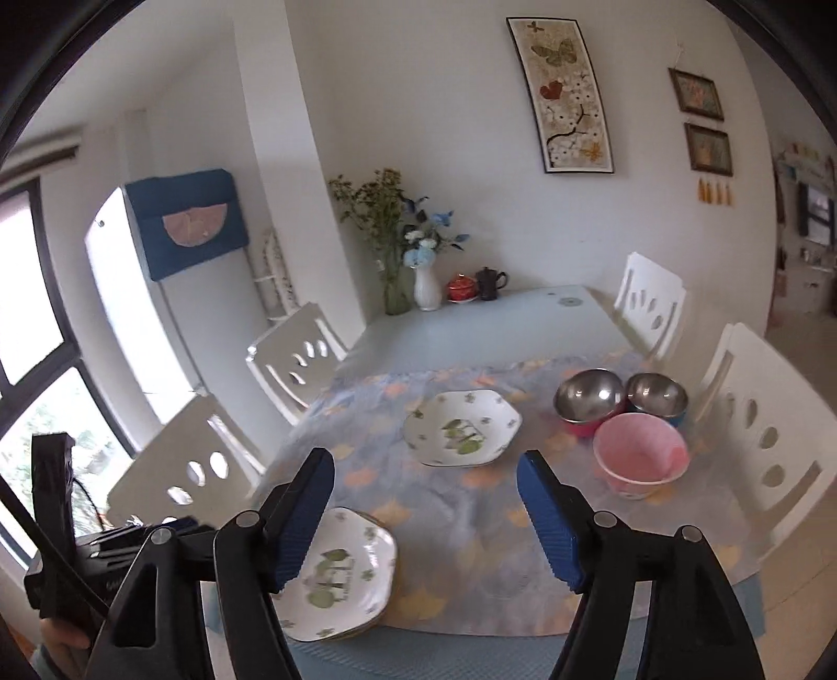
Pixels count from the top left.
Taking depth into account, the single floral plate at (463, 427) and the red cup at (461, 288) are 26 in apart.
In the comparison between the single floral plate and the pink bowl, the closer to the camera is the pink bowl.
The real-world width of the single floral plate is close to 8 in.
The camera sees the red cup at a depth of 43 in.
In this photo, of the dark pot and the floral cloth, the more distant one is the dark pot.
